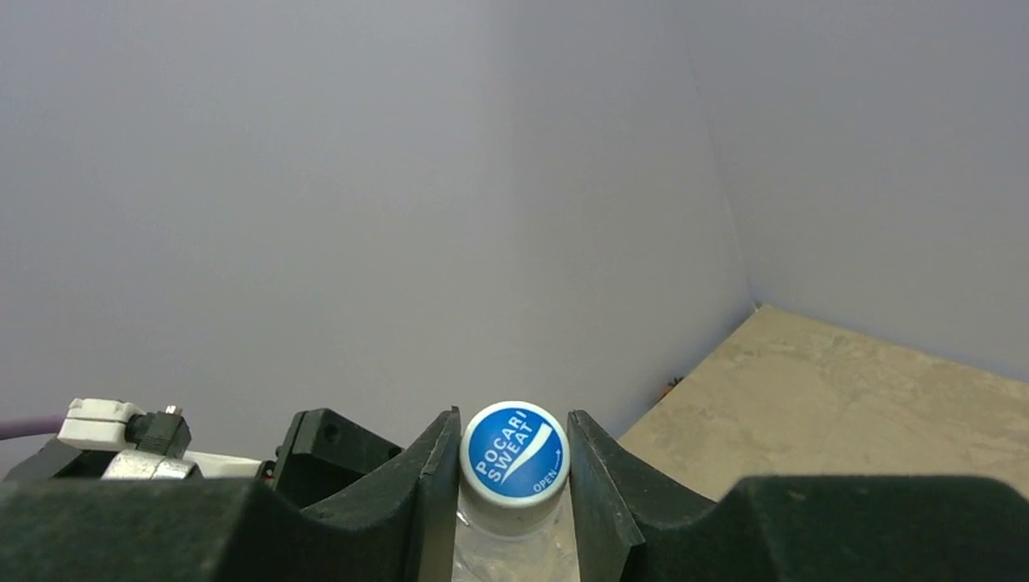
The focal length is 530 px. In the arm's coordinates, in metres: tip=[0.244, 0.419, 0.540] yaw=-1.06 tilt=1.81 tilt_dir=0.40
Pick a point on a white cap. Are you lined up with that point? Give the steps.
White cap: at (512, 439)
Spot straight below the gripper: (515, 426)
Offset right in the picture ≈ 0.002 m
Offset up in the picture ≈ -0.013 m
Picture right, in the arm's axes = (cos(yaw), sin(yaw)) = (cos(-1.06), sin(-1.06)) = (0.489, -0.872)
Picture up, in the arm's axes = (-sin(yaw), cos(yaw)) = (0.872, 0.489)
Move = offset right × picture right + offset up × picture up = 0.002 × (0.489, -0.872) + (-0.013) × (0.872, 0.489) = (-0.010, -0.008) m
Target = tip + move = (0.244, 0.419) + (-0.010, -0.008) = (0.234, 0.411) m
Distance to move = √((-0.010)² + (-0.008)²) = 0.013 m
Lined up (within 0.02 m)? 0.013 < 0.02, so yes
